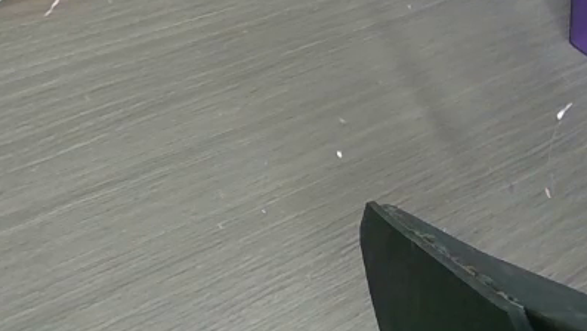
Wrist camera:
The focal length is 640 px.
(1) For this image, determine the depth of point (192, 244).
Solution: approx. 0.423 m
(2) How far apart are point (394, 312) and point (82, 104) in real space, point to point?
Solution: approx. 0.343 m
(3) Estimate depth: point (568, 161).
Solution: approx. 0.586 m
